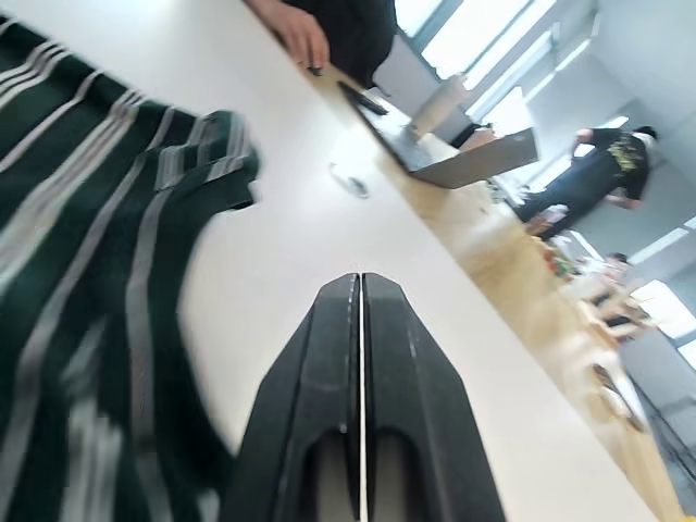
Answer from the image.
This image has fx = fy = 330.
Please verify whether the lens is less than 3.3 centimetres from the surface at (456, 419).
no

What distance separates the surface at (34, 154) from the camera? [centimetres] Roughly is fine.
Around 15 centimetres.

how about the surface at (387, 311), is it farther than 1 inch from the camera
yes

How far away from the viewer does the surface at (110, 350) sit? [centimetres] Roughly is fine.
It's 12 centimetres away.

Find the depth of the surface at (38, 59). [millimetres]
Estimated at 186 millimetres.

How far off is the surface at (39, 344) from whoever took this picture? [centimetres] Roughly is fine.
11 centimetres.

